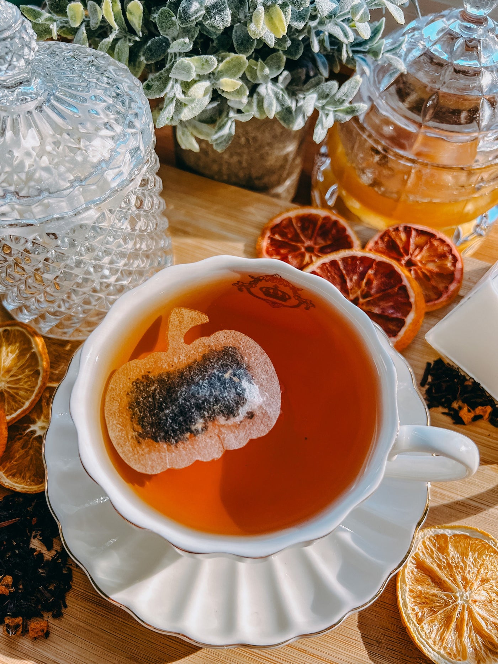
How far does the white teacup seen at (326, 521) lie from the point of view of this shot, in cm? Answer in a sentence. The white teacup seen at (326, 521) is at a depth of 23.4 centimetres.
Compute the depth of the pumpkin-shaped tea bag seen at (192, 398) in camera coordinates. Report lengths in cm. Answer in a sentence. The estimated depth of the pumpkin-shaped tea bag seen at (192, 398) from the camera is 26.9 centimetres.
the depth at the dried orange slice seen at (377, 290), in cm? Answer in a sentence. In this image, the depth of the dried orange slice seen at (377, 290) is roughly 31.9 centimetres.
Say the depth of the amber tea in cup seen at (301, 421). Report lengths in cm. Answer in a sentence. The amber tea in cup seen at (301, 421) is at a depth of 27.5 centimetres.
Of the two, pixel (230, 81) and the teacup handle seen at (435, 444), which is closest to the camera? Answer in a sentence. Comparing pixel (230, 81) with the teacup handle seen at (435, 444), the nearer to the camera is the teacup handle seen at (435, 444).
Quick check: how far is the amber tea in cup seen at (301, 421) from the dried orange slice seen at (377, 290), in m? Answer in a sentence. The amber tea in cup seen at (301, 421) and the dried orange slice seen at (377, 290) sit about 0.073 metres from each other.
